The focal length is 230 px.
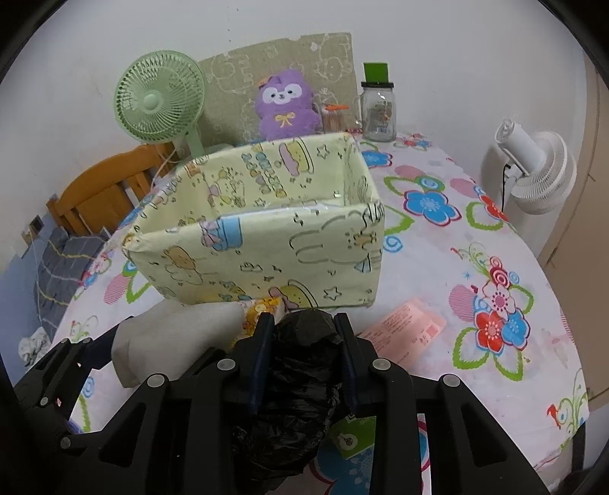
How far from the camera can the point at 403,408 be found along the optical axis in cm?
5.3

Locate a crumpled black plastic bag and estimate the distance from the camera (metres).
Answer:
[297, 381], 0.092 metres

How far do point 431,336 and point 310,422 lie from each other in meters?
0.103

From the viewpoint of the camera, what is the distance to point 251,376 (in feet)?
0.235

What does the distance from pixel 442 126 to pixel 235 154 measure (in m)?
0.618

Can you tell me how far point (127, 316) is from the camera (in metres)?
0.220

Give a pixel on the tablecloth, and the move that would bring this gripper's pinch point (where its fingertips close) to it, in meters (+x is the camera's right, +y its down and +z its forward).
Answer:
[457,236], offset (0.176, -0.064, 0.096)

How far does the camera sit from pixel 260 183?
26.2cm

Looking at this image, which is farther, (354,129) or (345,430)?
(354,129)

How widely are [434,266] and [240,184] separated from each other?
0.765 feet

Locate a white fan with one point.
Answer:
(541, 171)

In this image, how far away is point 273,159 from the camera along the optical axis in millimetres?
243

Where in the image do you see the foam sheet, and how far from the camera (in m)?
[171,328], 0.111 m

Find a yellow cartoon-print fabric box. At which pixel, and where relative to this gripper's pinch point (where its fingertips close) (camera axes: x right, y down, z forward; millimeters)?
(267,248), offset (-23, -44, 11)

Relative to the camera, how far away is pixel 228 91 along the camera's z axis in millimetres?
488

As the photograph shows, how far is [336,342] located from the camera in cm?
9.5

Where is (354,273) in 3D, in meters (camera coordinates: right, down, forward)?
(0.036, 0.009, 0.157)

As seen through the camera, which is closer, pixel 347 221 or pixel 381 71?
pixel 347 221

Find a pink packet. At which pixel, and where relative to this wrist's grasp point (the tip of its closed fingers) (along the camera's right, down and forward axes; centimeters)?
[404,331], offset (6.8, 1.2, 1.5)

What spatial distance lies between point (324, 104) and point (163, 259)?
57.3 cm

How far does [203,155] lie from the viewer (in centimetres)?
51.0

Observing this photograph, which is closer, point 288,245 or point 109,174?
point 288,245

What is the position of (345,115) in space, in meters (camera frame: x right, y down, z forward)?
(0.099, -0.335, 0.458)
